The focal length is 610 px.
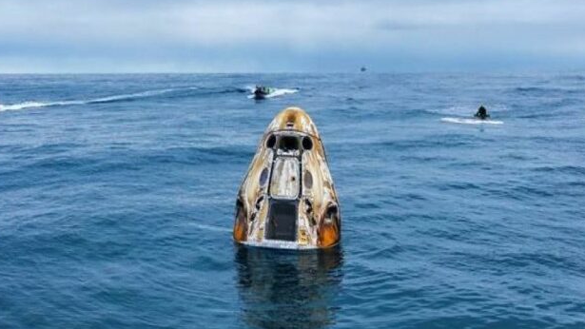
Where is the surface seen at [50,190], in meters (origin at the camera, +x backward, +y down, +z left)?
(-37.88, 1.65, 15.21)

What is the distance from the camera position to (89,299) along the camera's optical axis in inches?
841

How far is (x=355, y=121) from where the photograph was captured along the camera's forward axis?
76.3 meters

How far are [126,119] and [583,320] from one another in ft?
213

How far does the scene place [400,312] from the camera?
67.8ft

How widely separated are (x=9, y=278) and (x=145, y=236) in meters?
6.73

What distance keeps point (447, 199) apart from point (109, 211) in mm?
19243

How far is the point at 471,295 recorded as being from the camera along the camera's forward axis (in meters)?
21.9

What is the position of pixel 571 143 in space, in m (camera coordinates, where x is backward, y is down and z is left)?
(-56.64, -1.98, -25.74)

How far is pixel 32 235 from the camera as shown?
28.3 m

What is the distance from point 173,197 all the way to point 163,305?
1563 centimetres

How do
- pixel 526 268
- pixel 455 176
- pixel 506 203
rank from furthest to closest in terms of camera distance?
pixel 455 176 → pixel 506 203 → pixel 526 268

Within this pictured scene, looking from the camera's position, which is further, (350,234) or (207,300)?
(350,234)

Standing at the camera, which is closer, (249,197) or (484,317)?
(484,317)

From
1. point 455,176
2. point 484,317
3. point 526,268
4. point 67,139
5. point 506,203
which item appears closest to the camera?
point 484,317

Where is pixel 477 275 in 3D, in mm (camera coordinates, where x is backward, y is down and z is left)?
(-23844, 4309, -7211)

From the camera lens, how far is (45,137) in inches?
2396

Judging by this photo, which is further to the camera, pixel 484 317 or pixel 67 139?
pixel 67 139

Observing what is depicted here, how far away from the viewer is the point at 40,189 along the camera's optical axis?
38170mm

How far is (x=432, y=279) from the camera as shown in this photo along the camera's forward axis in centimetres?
2352

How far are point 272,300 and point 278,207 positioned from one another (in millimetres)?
4971

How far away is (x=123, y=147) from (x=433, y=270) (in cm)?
3589

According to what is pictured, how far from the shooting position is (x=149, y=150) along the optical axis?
51535 millimetres
